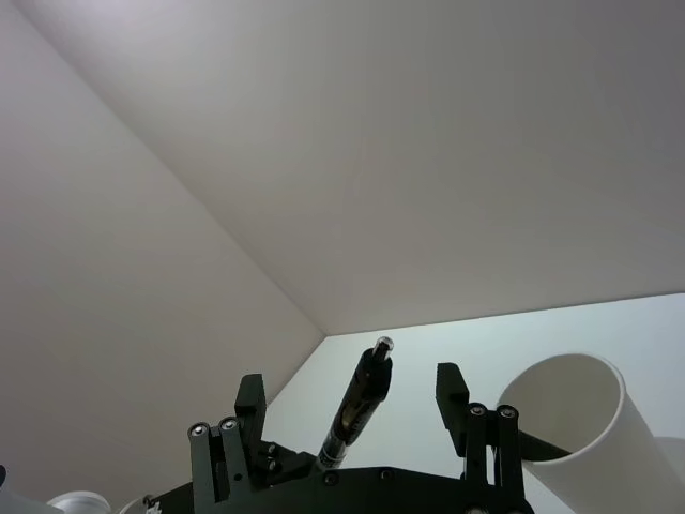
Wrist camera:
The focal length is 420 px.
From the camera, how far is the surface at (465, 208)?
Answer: About 50.1 centimetres.
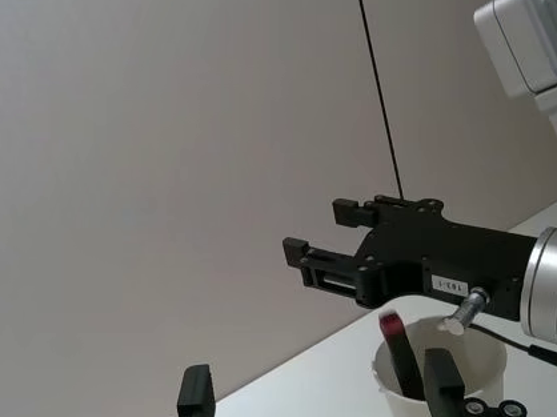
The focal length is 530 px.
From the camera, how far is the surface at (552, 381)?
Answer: About 43.8 centimetres.
